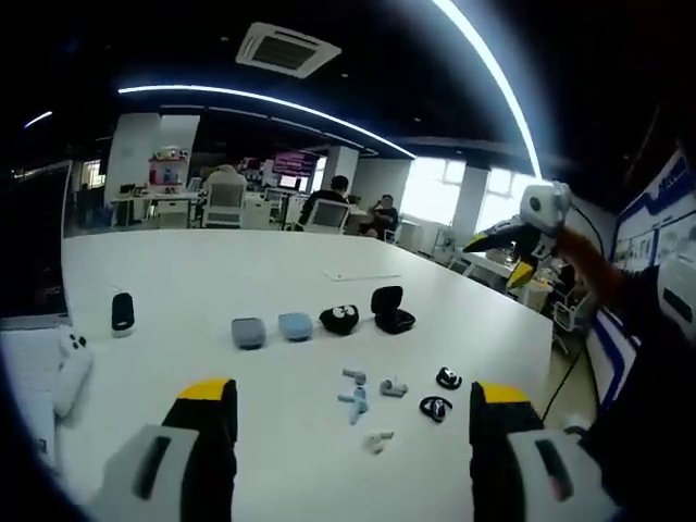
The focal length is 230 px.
Tell me the width of the blue case seen at [294, 325] in the real world. [centimetres] Answer: 5.4 cm
Say which is nearer to the lens: the white table seen at [218, 272] or the grey case seen at [249, 332]. Answer: the grey case
Let me check the distance from the white table seen at [218, 272] to the blue case seen at [294, 325]. [centimetres] Answer: 29.8 cm
